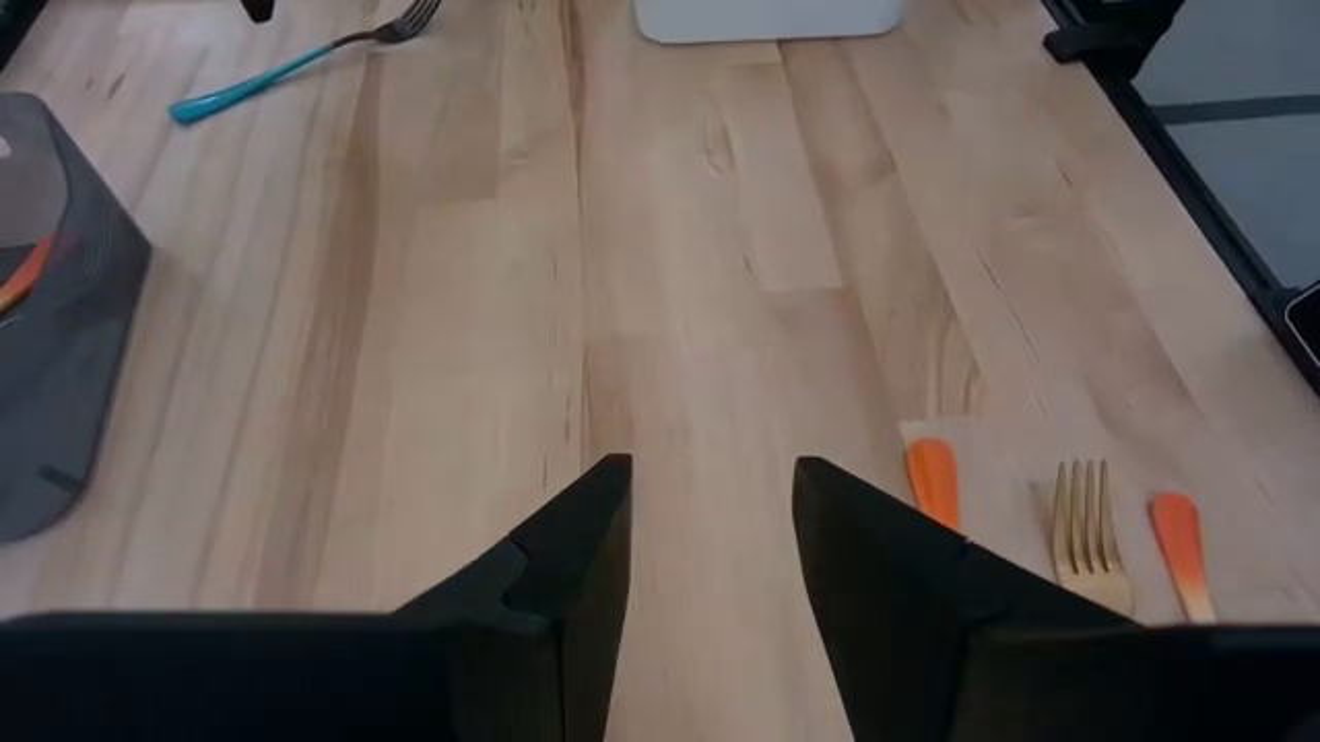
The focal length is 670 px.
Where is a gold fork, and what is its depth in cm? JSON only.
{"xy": [1087, 563], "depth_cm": 26.8}
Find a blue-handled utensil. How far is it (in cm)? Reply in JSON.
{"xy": [221, 95], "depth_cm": 42.4}
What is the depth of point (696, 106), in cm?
41.8
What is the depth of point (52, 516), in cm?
28.1
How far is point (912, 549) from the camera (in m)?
0.072
